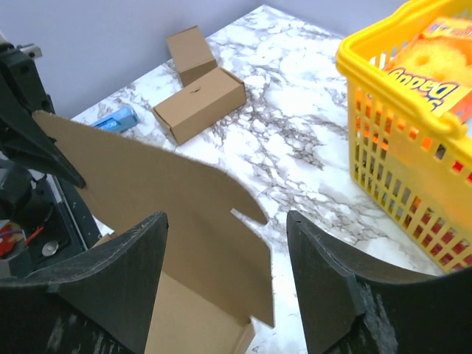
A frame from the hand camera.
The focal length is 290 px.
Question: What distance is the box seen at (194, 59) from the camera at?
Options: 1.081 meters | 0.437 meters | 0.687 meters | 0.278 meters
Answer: 0.687 meters

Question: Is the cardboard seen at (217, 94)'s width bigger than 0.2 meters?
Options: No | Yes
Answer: No

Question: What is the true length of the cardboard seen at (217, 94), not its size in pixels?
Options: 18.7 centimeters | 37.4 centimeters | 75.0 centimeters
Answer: 18.7 centimeters

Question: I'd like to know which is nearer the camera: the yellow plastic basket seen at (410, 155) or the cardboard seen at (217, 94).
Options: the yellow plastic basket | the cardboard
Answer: the yellow plastic basket

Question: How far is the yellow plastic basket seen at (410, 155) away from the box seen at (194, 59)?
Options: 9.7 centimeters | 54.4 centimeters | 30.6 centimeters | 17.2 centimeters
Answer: 54.4 centimeters

